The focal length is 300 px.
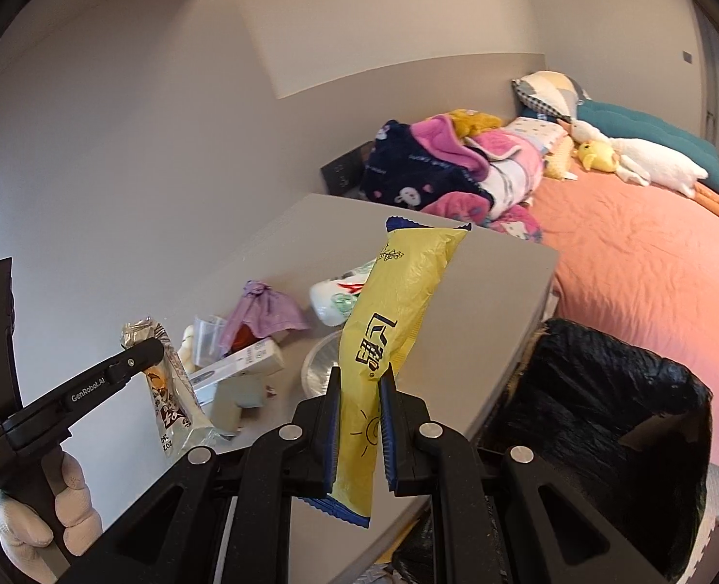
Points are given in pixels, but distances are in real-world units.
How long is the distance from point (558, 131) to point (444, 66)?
73.2cm

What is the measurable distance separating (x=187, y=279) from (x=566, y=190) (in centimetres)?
118.1

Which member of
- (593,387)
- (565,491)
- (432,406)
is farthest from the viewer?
(593,387)

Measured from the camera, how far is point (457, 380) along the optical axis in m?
0.238

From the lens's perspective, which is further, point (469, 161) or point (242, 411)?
point (469, 161)

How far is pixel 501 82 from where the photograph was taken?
42.12 inches

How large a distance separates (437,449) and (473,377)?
0.188m

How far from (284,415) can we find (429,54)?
1.012 meters

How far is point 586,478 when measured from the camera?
1.004ft

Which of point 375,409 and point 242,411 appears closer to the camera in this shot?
point 375,409

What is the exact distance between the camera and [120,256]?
1.224 ft

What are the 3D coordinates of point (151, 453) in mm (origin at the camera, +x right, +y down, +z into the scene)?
(-248, 190, 249)

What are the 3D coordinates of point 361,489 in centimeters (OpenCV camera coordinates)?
(0.1, 7.8, 9.9)

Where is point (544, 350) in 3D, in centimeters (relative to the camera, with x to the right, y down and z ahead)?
(26.5, 8.3, 36.1)

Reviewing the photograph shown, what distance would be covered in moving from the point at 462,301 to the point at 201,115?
19.69 inches

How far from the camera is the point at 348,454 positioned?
103mm

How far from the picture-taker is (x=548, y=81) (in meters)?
1.115

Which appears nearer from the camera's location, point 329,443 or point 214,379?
point 329,443

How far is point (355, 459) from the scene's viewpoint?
0.102m

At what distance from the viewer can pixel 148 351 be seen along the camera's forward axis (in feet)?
0.548

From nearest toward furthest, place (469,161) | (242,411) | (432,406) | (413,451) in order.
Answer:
(413,451) → (432,406) → (242,411) → (469,161)

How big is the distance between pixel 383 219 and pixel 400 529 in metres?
0.404

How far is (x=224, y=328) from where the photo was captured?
301mm
